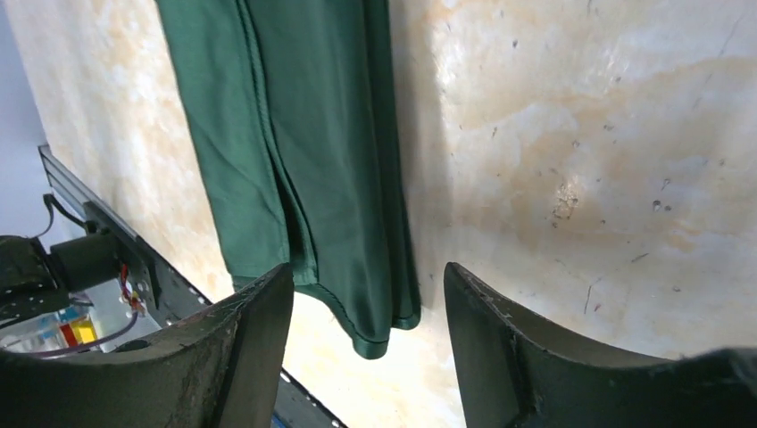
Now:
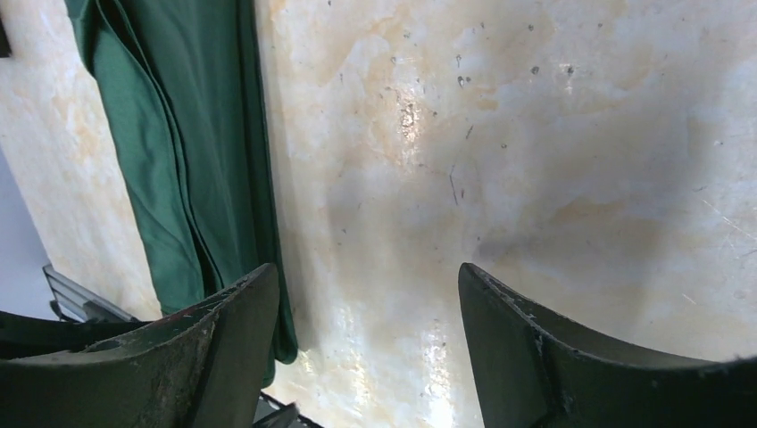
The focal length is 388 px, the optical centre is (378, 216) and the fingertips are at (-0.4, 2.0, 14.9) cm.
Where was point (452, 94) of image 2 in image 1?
[636, 213]
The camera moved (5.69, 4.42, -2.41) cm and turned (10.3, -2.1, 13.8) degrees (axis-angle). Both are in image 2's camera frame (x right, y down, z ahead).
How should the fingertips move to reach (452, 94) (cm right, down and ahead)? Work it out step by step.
In image 1: (636, 213)
Lens distortion: small
Without the rotation = (636, 213) rotated by (-10.3, 2.1, -13.8) degrees = (657, 218)
Disparity in x = 657 - 452 = 205 px
Pixels from centre = 657 - 378 = 279 px
Depth = (focal length * move right - pixels from centre * move ahead) / disparity = (388 * 5.69 - 279 * (-2.41)) / 205 = (2207.72 - (-672.39)) / 205 = 2880.11 / 205 = 14.0 cm
Right of the camera = (x - centre x) * depth / focal length = (452 - 378) * 14.0 / 388 = 2.7 cm
Down from the camera = (y - centre y) * depth / focal length = (94 - 216) * 14.0 / 388 = -4.4 cm
From the fingertips = (right, down, depth) - fingertips = (2.7, -4.4, 14.0) - (-0.4, 2.0, 14.9) = (3.1, -6.4, -0.9) cm
Is that point where the fingertips would close? no
